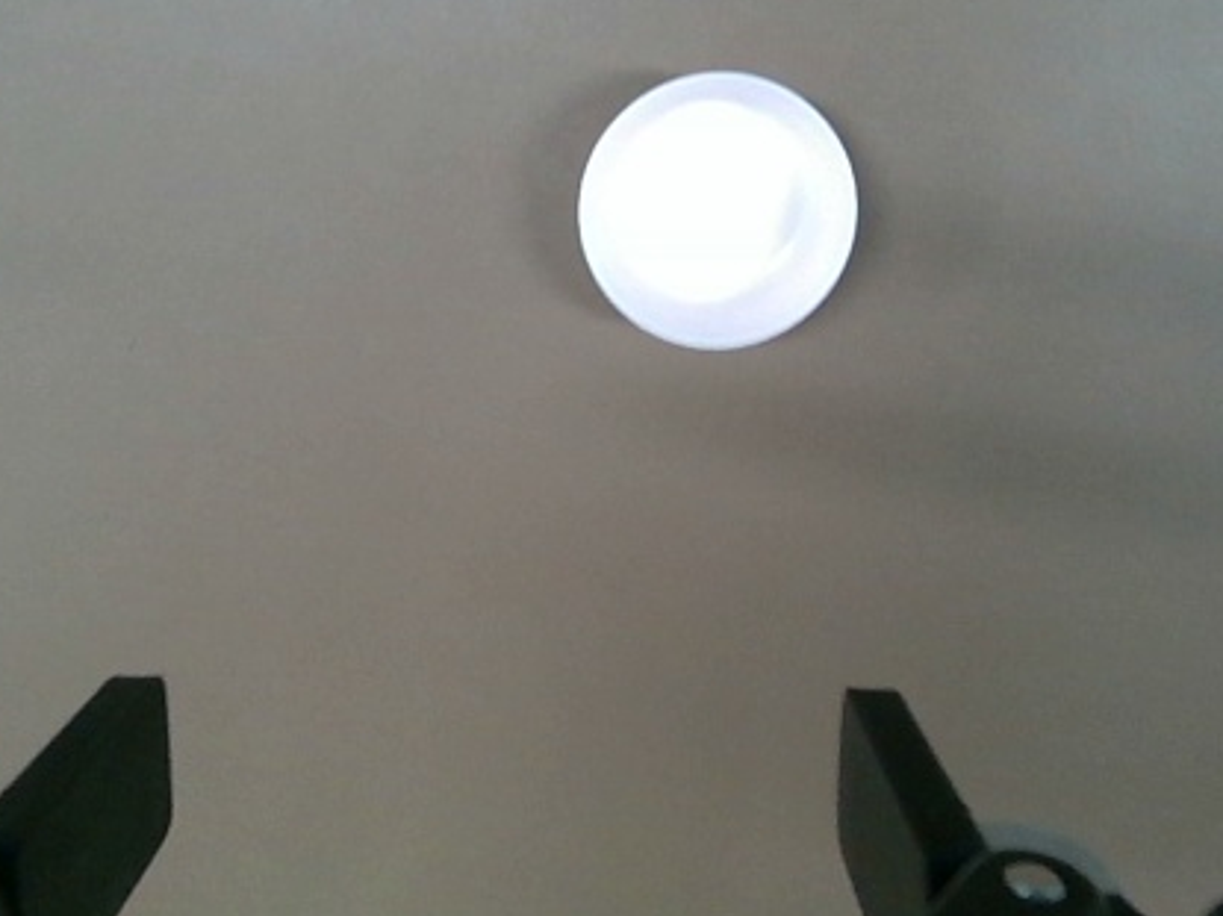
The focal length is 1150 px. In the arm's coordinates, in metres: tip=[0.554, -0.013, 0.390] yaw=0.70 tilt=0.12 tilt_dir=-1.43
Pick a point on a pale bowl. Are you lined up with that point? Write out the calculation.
Pale bowl: pixel (717, 213)
Spot straight below the gripper: (608, 295)
Error right in the picture ≈ 0.052 m
Error up in the picture ≈ 0.041 m
Picture right, in the arm's axes = (cos(yaw), sin(yaw)) = (cos(0.70), sin(0.70)) = (0.765, 0.644)
Picture up, in the arm's axes = (-sin(yaw), cos(yaw)) = (-0.644, 0.765)
Move = error right × picture right + error up × picture up = 0.052 × (0.765, 0.644) + 0.041 × (-0.644, 0.765) = (0.013, 0.065) m
New position = tip + move = (0.554, -0.013) + (0.013, 0.065) = (0.567, 0.052) m
Length of the move = √(0.013² + 0.065²) = 0.066 m
Lined up (within 0.02 m)? 0.066 ≥ 0.02, so no
